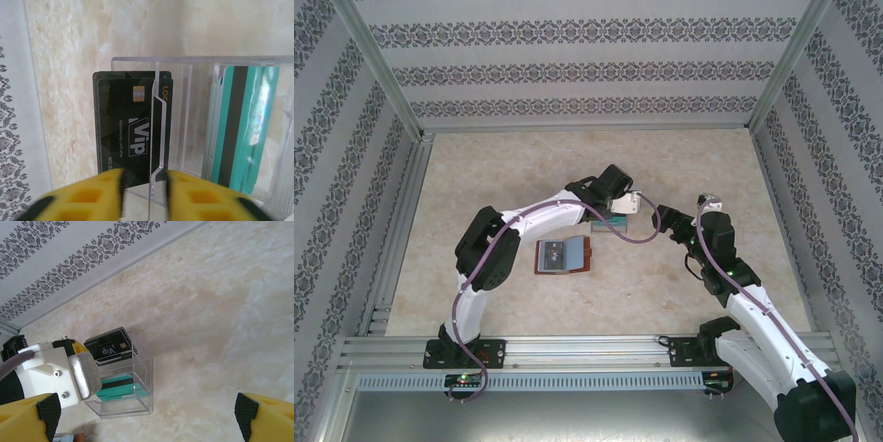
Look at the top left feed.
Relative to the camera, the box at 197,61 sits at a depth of 6 inches.
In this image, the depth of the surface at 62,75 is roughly 11 inches.
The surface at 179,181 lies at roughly 3 inches from the camera.
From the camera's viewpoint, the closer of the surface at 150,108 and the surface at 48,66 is the surface at 150,108.
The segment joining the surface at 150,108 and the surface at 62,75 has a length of 9 inches.
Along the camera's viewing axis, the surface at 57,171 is 15 inches out.
